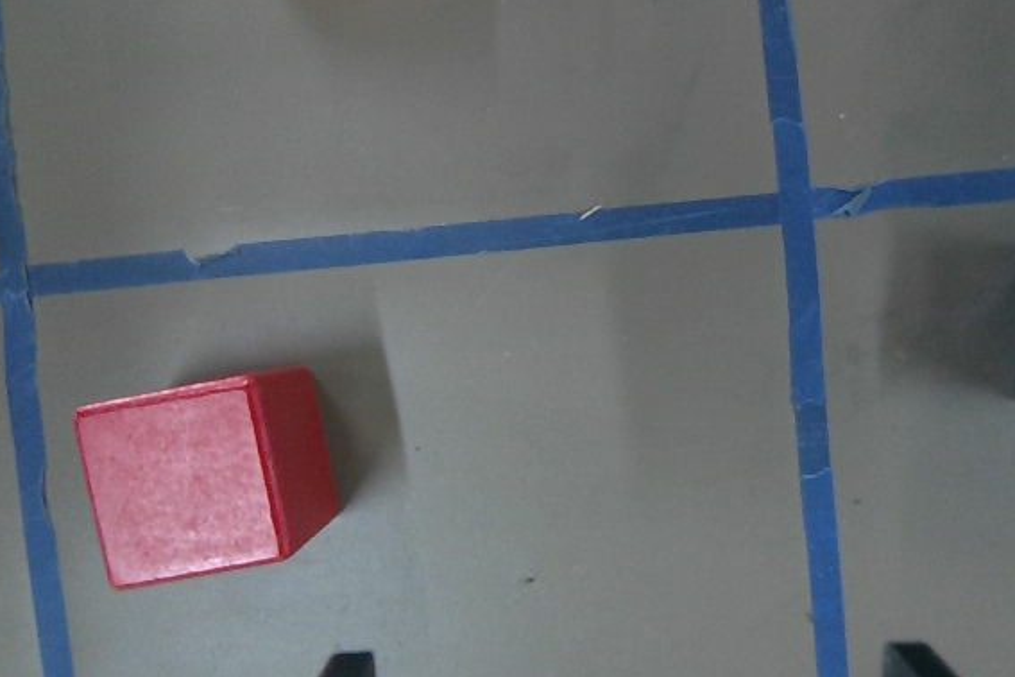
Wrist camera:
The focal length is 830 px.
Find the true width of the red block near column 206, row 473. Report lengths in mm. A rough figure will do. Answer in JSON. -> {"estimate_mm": 64}
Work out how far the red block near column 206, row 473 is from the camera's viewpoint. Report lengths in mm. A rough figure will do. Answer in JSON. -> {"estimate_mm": 213}
